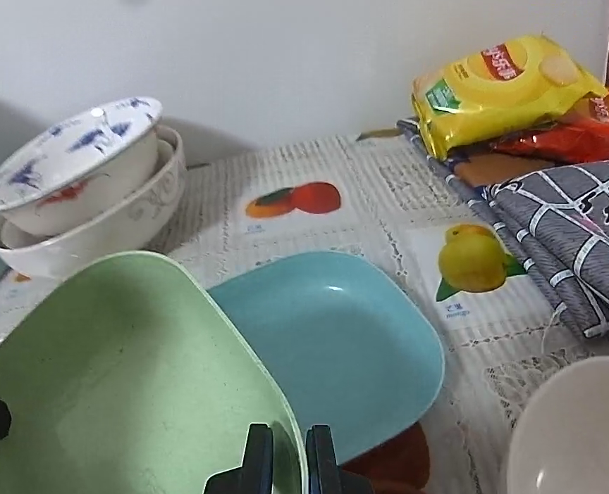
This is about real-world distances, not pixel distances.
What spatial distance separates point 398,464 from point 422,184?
0.260 metres

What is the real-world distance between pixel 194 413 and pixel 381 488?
0.087m

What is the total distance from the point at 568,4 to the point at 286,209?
0.463 m

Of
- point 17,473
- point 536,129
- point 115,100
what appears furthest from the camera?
point 115,100

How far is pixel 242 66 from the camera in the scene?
43.0 cm

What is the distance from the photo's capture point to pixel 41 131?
413 mm

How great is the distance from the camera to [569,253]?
23.3 centimetres

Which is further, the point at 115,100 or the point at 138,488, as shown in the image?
the point at 115,100

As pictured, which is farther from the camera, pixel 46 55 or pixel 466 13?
pixel 466 13

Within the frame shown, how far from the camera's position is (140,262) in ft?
0.532

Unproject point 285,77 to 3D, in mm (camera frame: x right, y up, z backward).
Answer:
(-19, 185, -445)

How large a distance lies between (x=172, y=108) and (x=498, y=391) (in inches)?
16.03

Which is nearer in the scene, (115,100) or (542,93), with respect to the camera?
(542,93)

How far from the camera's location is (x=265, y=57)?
0.428 metres

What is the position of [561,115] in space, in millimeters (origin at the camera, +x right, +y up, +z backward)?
(229, 129, -332)

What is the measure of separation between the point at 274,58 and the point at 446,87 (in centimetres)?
17.7

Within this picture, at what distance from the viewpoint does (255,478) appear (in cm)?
8.4

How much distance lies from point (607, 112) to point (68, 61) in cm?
54.7

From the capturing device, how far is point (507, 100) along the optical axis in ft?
1.126

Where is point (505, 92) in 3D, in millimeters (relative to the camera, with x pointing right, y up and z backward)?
(178, 146, -345)

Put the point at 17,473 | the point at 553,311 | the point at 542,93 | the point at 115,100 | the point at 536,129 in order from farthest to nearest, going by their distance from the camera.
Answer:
the point at 115,100 → the point at 536,129 → the point at 542,93 → the point at 553,311 → the point at 17,473

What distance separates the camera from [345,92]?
46.5 cm

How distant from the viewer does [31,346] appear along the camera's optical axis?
154 mm
